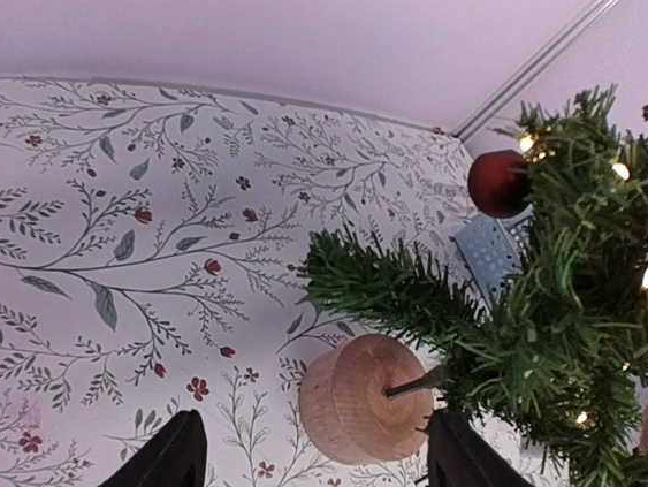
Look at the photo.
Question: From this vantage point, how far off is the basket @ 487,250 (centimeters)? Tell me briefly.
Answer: Its depth is about 53.2 cm.

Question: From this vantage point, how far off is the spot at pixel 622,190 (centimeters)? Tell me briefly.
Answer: Its depth is about 13.3 cm.

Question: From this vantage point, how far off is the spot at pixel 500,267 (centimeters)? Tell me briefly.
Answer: Its depth is about 51.8 cm.

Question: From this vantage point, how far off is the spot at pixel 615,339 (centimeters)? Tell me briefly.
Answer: Its depth is about 13.8 cm.

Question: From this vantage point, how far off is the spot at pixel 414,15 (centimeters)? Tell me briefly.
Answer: Its depth is about 49.3 cm.

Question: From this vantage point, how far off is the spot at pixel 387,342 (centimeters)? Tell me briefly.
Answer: Its depth is about 32.5 cm.

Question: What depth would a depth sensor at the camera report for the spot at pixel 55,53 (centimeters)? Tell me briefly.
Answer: Somewhere near 31.2 cm.

